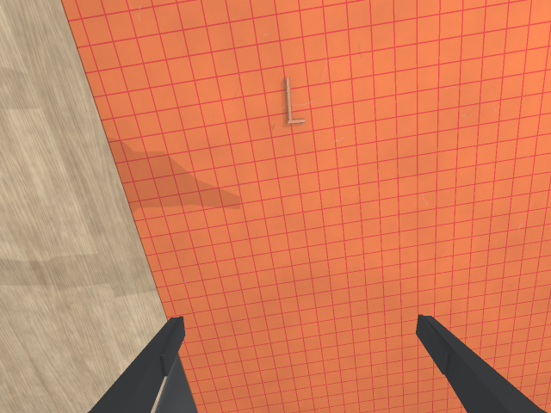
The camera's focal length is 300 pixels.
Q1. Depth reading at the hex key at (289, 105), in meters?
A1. Approximately 0.228 m.

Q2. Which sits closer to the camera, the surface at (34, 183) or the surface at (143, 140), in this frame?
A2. The surface at (143, 140).

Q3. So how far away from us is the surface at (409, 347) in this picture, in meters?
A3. Approximately 0.312 m.

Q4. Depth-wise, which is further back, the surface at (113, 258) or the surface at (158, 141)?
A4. The surface at (113, 258).

